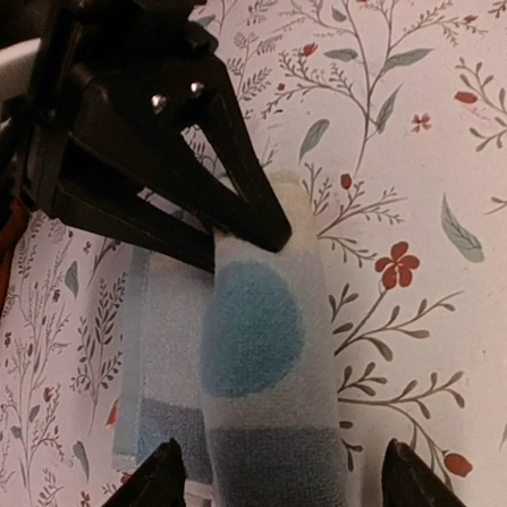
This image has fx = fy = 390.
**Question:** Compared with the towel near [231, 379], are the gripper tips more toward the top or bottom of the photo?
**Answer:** bottom

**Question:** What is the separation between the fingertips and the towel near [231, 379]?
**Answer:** 2.7 centimeters

